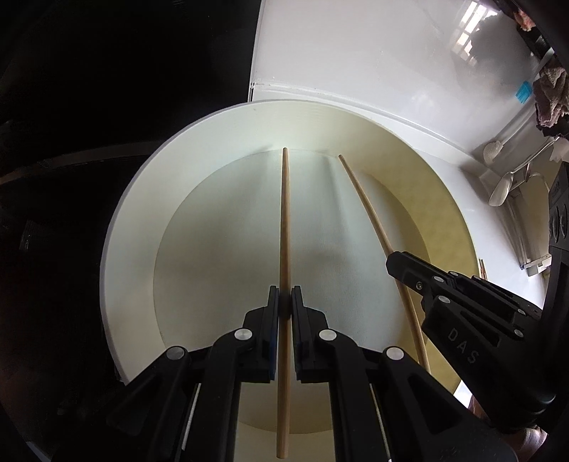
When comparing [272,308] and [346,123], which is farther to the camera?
[346,123]

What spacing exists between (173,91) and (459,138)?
45.5 cm

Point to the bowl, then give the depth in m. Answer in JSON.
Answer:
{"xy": [128, 249], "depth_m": 0.110}

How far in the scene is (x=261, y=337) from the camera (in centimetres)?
7.8

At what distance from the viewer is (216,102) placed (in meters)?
0.169

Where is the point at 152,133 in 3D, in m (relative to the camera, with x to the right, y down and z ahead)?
(-0.147, -0.116, 0.190)

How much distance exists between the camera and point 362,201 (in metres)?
0.186

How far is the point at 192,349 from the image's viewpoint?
5.04 inches

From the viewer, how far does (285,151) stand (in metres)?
0.196

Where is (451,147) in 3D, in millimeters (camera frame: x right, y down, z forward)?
(310, -168, 292)

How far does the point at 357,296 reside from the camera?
16.6 cm

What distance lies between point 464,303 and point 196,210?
19.5 cm

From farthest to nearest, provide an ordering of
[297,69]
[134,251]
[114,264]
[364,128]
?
1. [297,69]
2. [364,128]
3. [134,251]
4. [114,264]

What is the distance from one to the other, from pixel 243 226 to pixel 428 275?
138 mm

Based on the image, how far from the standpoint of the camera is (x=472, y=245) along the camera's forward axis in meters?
0.146

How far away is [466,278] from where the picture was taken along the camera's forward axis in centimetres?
11.5

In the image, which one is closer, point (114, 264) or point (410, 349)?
point (114, 264)

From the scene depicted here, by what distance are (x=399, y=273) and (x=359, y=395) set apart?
0.350 ft
